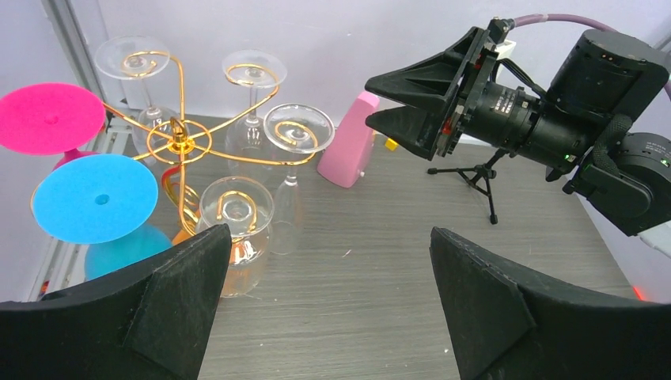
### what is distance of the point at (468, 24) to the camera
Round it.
around 68 cm

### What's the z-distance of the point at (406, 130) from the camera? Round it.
around 36 cm

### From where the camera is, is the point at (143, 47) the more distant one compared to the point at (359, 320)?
no

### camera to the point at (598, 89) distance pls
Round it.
around 25 cm

